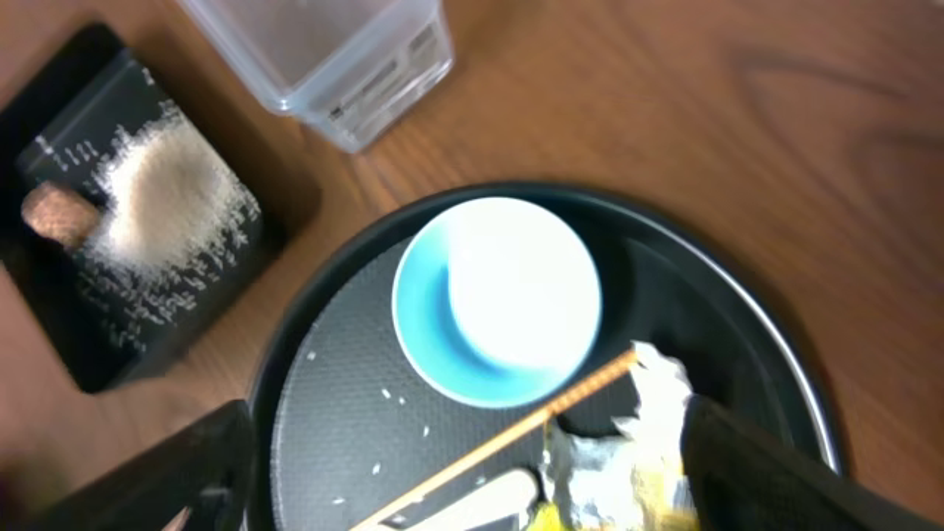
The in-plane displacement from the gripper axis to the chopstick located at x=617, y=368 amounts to 9.2 cm to the right and 11.2 cm down.
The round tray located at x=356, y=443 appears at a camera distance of 32.6 cm.
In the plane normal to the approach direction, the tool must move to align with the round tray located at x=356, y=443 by 7.7 cm to the left and 17.6 cm down.
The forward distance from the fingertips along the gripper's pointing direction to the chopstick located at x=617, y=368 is 17.4 cm.
